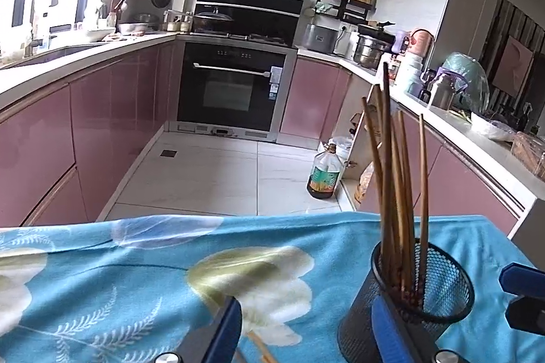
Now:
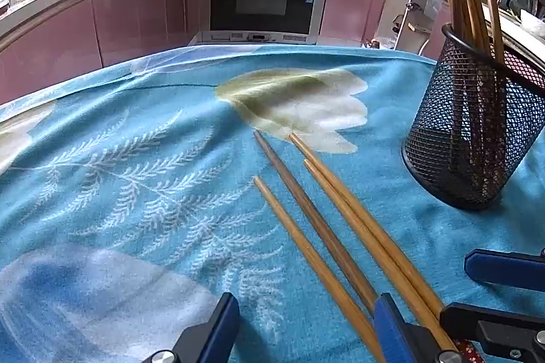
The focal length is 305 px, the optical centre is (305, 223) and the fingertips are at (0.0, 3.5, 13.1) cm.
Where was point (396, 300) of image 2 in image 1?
out of view
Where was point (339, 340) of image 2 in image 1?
out of view
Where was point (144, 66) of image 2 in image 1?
[123, 234]
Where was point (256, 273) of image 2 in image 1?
out of view
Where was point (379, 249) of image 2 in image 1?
out of view
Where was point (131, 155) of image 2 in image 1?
[127, 343]
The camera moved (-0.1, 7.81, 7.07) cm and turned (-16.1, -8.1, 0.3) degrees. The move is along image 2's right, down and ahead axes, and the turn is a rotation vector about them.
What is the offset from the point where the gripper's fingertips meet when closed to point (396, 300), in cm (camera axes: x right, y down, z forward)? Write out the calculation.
Same point in image 1: out of view, so can't triangulate
Depth ≈ 13.7 cm
Right of the camera ≈ 4.3 cm
Down from the camera ≈ 3.6 cm
From the fingertips = (right, down, depth) − fingertips = (4.3, 3.6, 13.7) − (0.0, 3.5, 13.1) = (4.3, 0.1, 0.6) cm
Between the fingers? maybe
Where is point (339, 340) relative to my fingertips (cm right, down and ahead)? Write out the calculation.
Same point in image 1: out of view, so can't triangulate
Depth ≈ 12.3 cm
Right of the camera ≈ 1.4 cm
Down from the camera ≈ 5.0 cm
From the fingertips = (right, down, depth) − fingertips = (1.4, 5.0, 12.3) − (0.0, 3.5, 13.1) = (1.4, 1.5, -0.8) cm
Between the fingers? maybe
